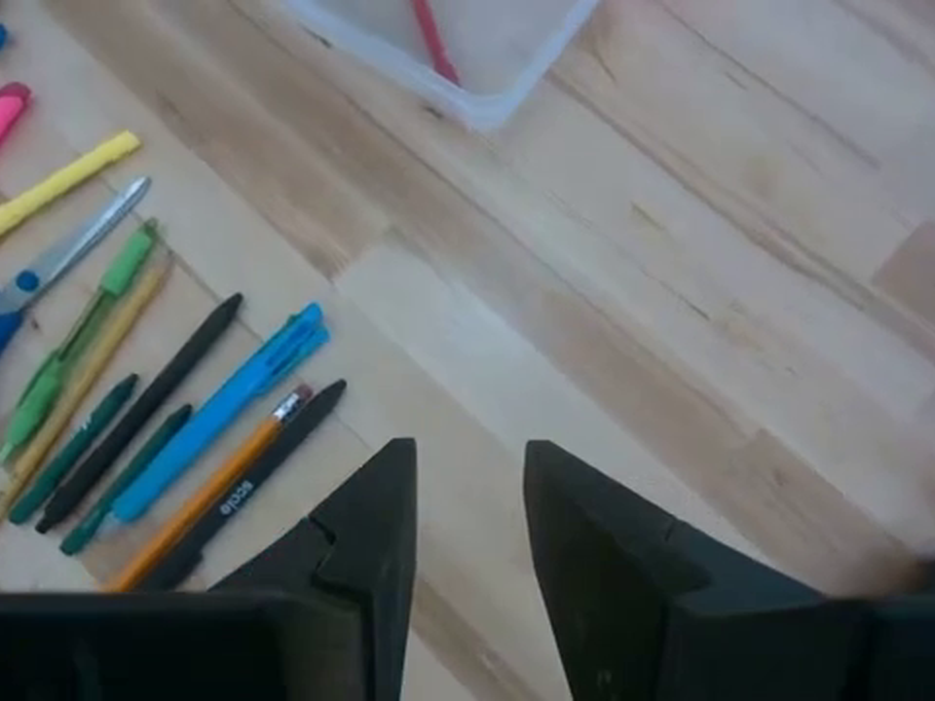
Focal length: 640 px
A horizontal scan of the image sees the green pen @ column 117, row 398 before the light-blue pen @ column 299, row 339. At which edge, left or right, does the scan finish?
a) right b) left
a) right

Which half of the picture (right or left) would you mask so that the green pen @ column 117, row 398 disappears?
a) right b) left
b) left

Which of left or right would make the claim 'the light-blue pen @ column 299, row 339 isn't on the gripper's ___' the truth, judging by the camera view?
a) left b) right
b) right

